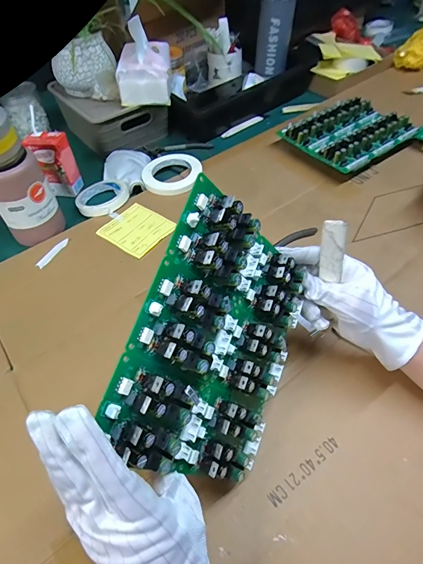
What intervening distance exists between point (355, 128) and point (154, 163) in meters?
0.40

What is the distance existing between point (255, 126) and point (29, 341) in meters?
0.64

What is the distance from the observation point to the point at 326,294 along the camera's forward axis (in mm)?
347

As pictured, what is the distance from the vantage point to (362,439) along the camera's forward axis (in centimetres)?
35.7

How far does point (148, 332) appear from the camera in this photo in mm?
230

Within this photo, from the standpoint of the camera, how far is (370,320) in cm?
34.0

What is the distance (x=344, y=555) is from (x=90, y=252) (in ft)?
1.61

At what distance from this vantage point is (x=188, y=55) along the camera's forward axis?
0.89 metres

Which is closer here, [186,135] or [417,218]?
[417,218]

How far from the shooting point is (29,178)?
51.2 cm

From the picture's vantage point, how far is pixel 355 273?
35.0 cm

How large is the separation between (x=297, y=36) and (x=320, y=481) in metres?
1.18

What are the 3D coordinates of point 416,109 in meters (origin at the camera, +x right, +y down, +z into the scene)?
(0.504, -0.424, 0.887)

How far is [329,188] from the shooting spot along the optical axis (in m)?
0.64

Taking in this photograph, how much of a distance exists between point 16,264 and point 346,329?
0.49 m

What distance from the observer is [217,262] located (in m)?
0.25

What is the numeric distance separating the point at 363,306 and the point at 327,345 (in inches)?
4.17

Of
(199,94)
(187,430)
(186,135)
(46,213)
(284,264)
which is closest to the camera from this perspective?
(187,430)

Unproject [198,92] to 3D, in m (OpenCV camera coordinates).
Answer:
(-0.032, -0.473, 0.885)

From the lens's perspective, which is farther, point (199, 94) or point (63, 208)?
point (199, 94)

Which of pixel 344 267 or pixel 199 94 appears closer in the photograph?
pixel 344 267

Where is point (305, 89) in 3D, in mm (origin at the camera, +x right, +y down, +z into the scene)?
(229, -466, 870)

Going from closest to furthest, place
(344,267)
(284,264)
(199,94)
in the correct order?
(284,264)
(344,267)
(199,94)
